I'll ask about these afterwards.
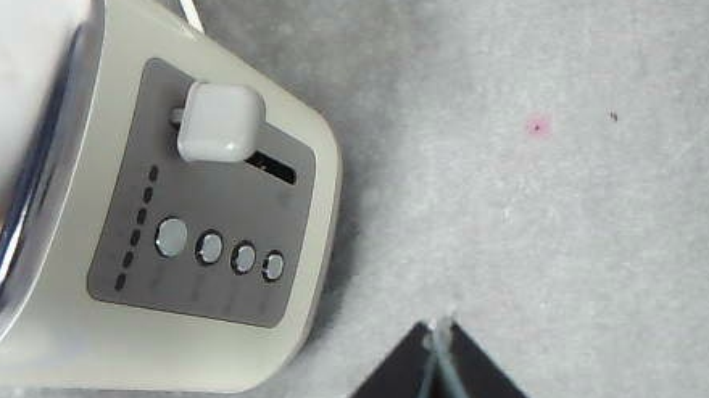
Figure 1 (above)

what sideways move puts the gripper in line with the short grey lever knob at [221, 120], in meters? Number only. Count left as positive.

+0.074

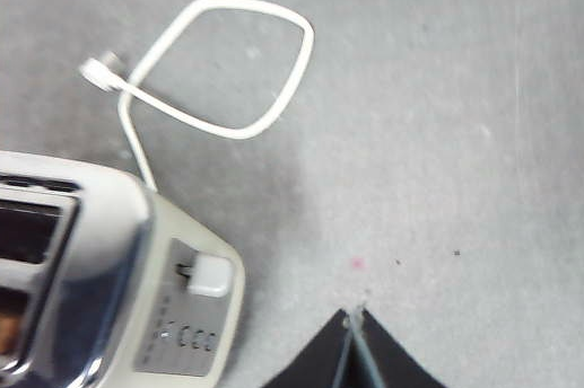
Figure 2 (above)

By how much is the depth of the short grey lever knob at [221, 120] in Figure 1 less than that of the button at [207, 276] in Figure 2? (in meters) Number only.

0.079

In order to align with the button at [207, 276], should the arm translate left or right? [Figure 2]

left

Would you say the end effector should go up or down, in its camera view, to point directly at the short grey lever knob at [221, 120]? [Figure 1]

up

